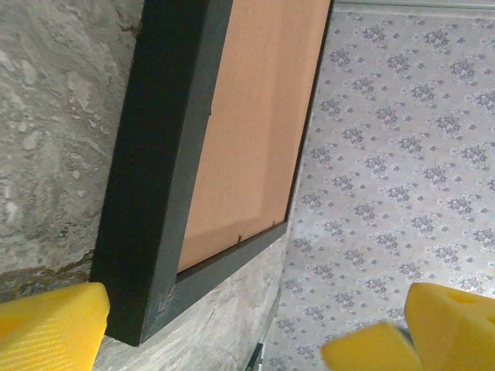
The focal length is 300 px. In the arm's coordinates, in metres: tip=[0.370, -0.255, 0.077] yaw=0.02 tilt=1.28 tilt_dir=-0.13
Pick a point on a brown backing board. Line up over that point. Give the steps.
Brown backing board: pixel (251, 143)
Spot straight below the gripper: (134, 267)
Gap right in the image ≈ 0.141 m
Gap up in the image ≈ -0.019 m (measured in the arm's xy plane; from this camera angle, the point appears above the landing spot)
Image right, in the arm's axes = (cos(yaw), sin(yaw)) = (cos(0.02), sin(0.02)) = (1.000, 0.020)
Image up, in the arm's axes = (-sin(yaw), cos(yaw)) = (-0.020, 1.000)
Move = gap right * image right + gap up * image up = 0.141 * (1.000, 0.020) + (-0.019) * (-0.020, 1.000) = (0.141, -0.016) m
New position = tip + move = (0.370, -0.255) + (0.141, -0.016) = (0.511, -0.271) m
Distance to move = sqrt(0.141^2 + (-0.016)^2) = 0.142 m
Lined up already (within 0.02 m)? 0.142 >= 0.02, so no
